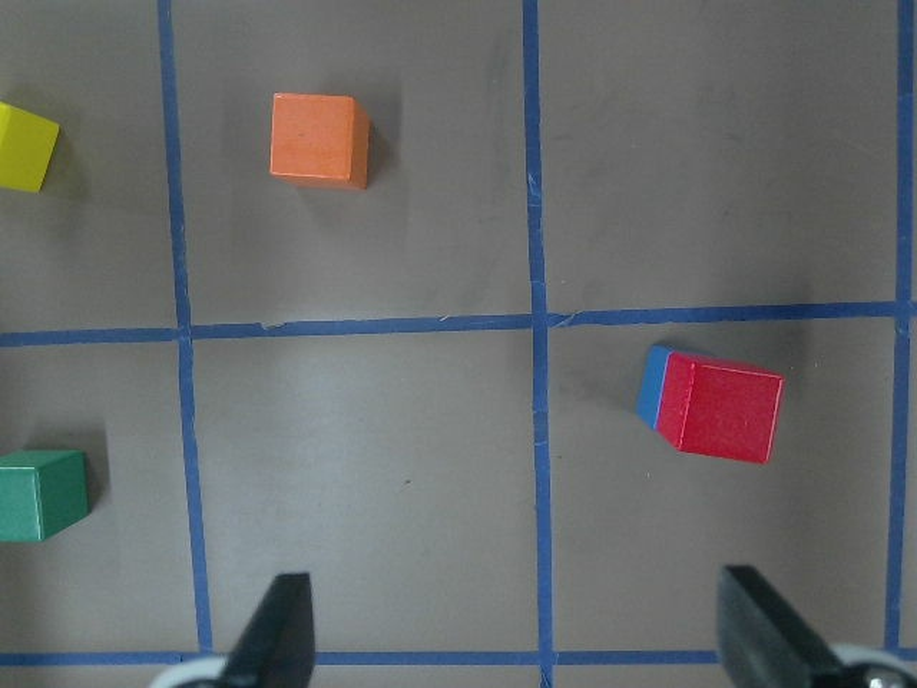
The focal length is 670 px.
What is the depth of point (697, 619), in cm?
46.2
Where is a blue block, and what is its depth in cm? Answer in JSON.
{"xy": [656, 361], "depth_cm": 42.0}
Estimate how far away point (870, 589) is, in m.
0.454
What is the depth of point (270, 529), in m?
0.472
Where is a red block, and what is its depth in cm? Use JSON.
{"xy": [721, 404], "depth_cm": 35.2}
